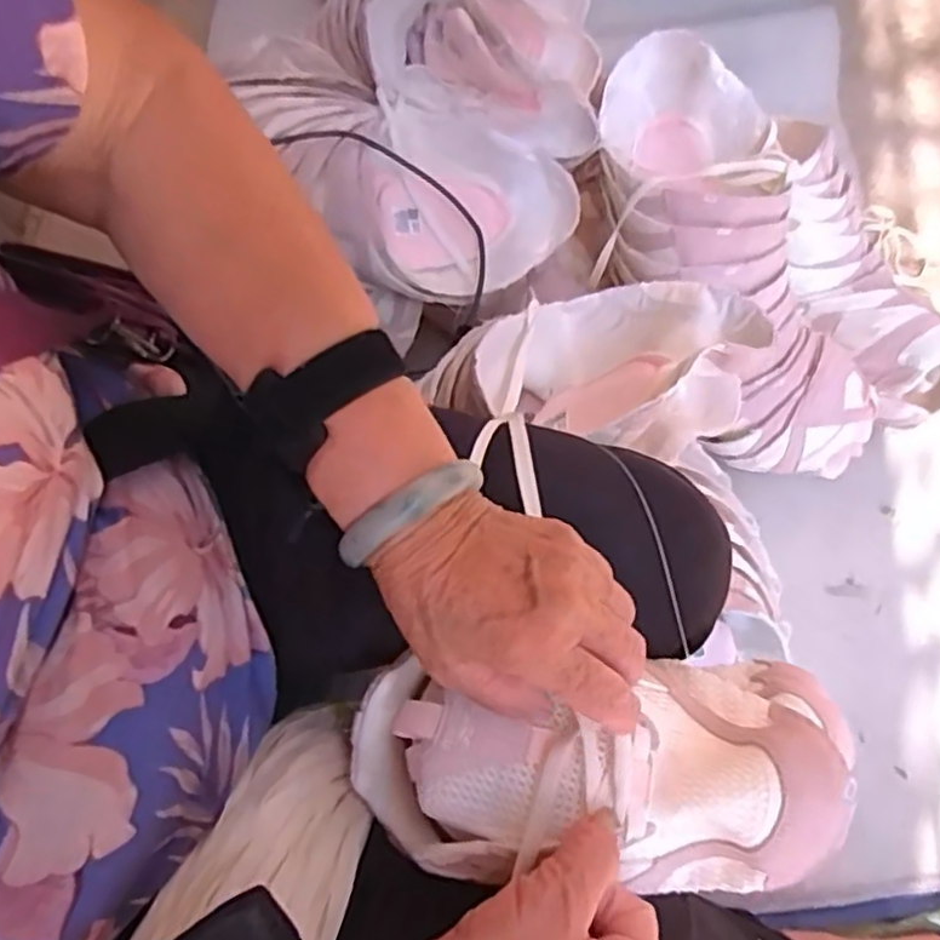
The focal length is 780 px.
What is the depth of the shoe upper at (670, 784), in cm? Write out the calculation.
Opposite edges: (350, 775), (853, 775)
True span ≈ 22.8 cm
Span in pixels = 853 − 350 = 503 px
Depth = focal length × true span / span in pixels = 780 × 22.8 / 503 = 35.4 cm
